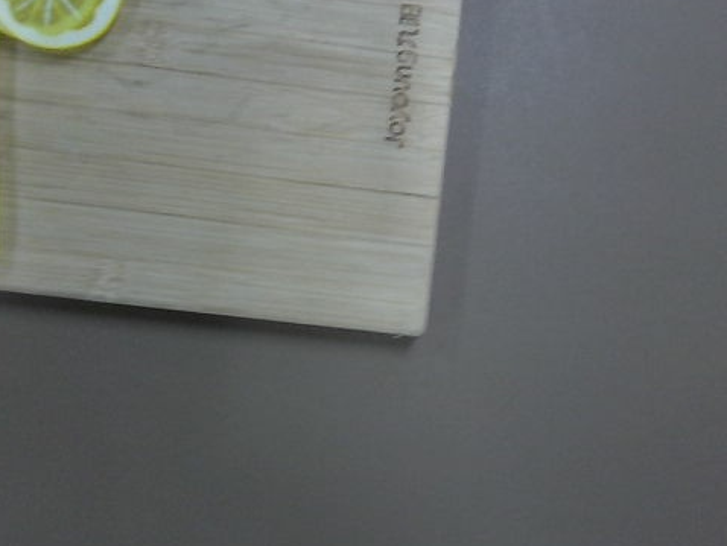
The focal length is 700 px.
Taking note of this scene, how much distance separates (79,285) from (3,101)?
9.1cm

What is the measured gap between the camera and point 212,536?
32.6 cm

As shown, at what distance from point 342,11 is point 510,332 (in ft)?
0.57

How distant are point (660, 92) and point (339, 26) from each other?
164 millimetres

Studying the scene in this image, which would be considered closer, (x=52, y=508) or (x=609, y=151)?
(x=52, y=508)

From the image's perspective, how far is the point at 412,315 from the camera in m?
0.32

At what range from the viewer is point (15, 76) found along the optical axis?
1.047ft

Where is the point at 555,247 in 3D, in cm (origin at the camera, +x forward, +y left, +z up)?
(34.0, -9.4, 1.3)

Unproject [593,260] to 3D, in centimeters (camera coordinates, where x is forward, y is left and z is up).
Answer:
(34.1, -11.2, 0.6)

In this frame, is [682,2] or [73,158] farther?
[682,2]

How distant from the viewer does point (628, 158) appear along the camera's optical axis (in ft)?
1.13

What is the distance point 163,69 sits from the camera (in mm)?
324

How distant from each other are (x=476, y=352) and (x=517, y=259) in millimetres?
49

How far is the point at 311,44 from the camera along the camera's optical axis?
1.074 ft

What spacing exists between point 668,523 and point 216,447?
214 mm

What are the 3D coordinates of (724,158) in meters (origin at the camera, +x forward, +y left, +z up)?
(0.348, -0.181, 0.057)

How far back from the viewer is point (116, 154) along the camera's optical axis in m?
0.32

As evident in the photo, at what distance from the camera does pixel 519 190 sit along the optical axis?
0.34m

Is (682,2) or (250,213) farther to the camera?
(682,2)

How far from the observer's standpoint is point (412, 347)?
1.099ft

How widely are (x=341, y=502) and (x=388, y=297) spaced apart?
3.82 inches
